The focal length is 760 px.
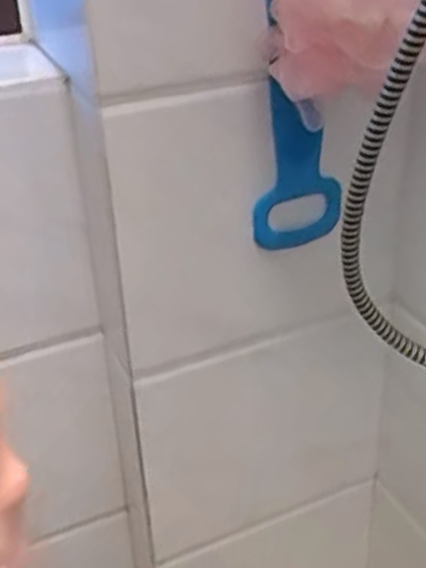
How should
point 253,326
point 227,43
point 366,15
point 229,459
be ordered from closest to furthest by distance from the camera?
point 366,15
point 227,43
point 253,326
point 229,459

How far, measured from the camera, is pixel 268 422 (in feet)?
3.225

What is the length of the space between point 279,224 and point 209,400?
0.284 meters

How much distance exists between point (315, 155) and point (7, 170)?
301mm

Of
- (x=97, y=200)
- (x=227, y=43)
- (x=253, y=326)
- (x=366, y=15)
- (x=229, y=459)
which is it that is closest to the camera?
(x=366, y=15)

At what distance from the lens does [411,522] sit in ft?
3.369

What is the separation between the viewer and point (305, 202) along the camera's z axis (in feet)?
2.559

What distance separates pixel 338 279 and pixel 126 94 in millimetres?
370

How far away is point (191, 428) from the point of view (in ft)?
3.205

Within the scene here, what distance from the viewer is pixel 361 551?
3.657ft

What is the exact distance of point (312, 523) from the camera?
1095 millimetres

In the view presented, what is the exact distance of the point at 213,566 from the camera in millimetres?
1090

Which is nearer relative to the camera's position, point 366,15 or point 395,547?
point 366,15

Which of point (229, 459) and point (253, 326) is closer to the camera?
point (253, 326)

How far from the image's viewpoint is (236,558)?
3.589ft

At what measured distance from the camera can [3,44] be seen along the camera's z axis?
0.840 meters

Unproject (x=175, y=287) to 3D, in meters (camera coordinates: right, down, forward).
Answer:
(-0.040, 0.003, 0.799)

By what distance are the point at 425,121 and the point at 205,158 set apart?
25.1 cm

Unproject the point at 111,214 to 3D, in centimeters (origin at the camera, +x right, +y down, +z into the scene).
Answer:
(-9.7, -6.7, 72.7)

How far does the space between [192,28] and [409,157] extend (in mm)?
325

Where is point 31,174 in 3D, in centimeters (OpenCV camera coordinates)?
(-17.5, -10.6, 72.6)

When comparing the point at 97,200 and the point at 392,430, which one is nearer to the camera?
the point at 97,200

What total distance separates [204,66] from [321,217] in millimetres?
219
